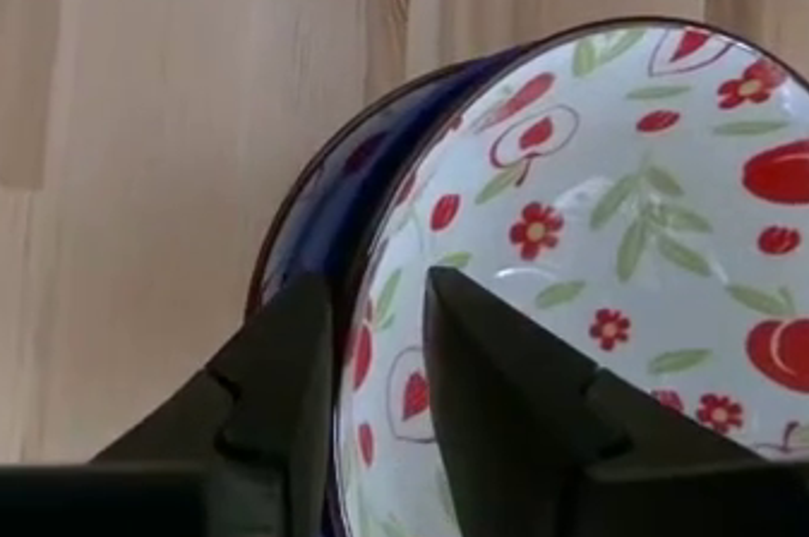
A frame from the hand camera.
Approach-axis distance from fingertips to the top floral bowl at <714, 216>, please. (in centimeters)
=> Something like 3.4 centimeters.
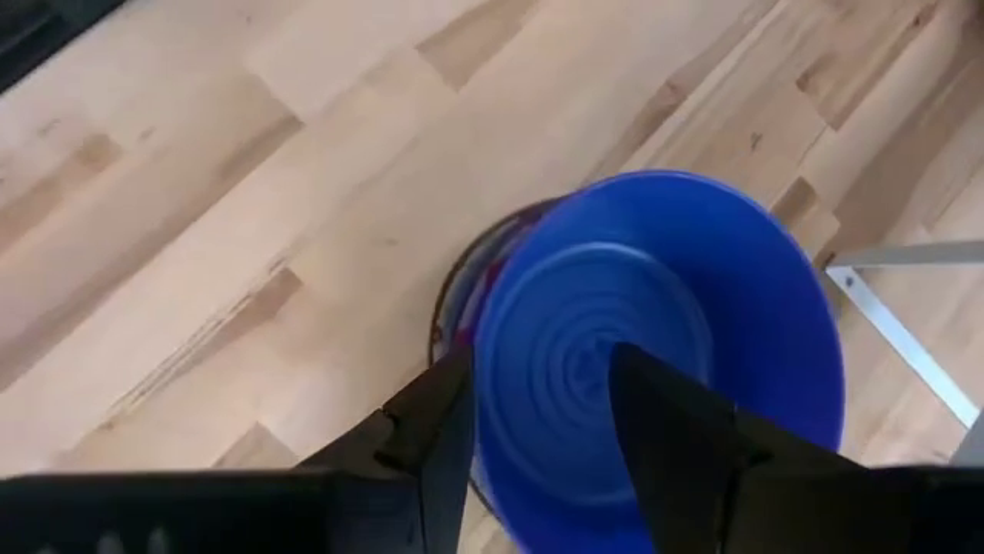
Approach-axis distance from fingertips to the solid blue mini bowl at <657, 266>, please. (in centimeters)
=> Something like 7.8 centimeters.
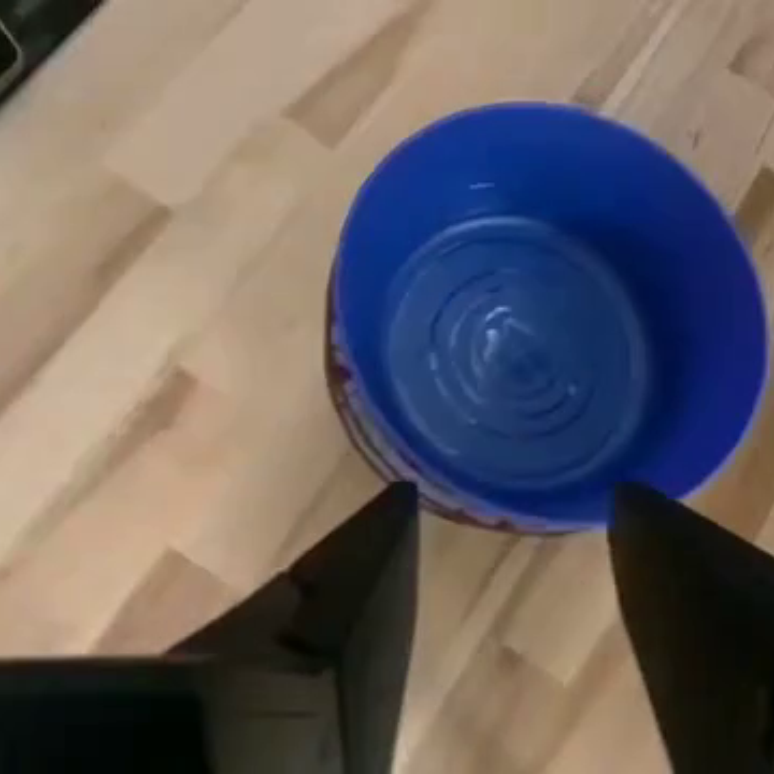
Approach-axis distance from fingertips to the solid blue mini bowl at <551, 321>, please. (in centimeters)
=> Something like 10.8 centimeters.
